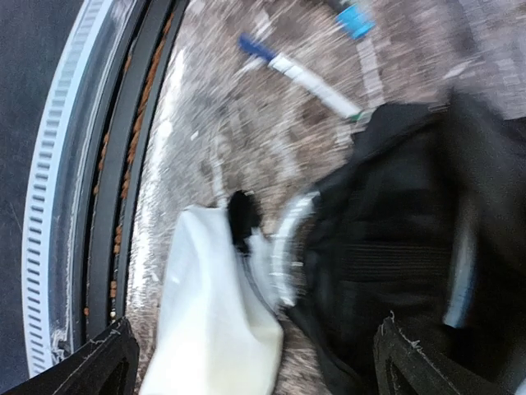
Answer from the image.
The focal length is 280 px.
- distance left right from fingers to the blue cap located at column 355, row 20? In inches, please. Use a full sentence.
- Relative to the jaws, the side-to-side position of the blue cap located at column 355, row 20 is 4.1 inches to the right.
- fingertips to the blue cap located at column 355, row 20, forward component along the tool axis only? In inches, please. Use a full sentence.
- The forward distance from the fingertips along the approach axis to the blue cap located at column 355, row 20 is 9.4 inches.
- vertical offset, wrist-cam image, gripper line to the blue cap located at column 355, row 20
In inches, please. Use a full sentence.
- To bring the jaws onto the blue cap located at column 355, row 20 vertically in the wrist view, the gripper should travel 5.9 inches up.
